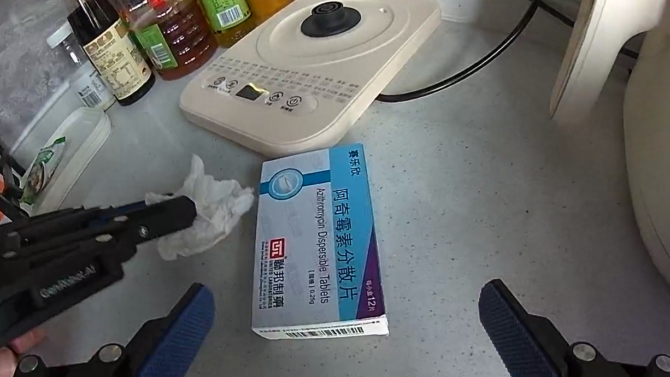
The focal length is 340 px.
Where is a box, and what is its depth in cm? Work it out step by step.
Location: (316, 255)
Edges: (254, 254), (375, 238)
Size in the image = √((375 − 254)² + (254 − 238)²) = 122 px
True size ≈ 5.9 cm
Depth = focal length × true size ÷ size in the image = 340 × 5.9 ÷ 122 = 16.4 cm
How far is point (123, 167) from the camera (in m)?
0.274
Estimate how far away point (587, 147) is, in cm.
18.7
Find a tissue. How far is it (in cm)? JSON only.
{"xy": [222, 200], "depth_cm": 19.3}
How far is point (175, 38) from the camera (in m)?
0.308
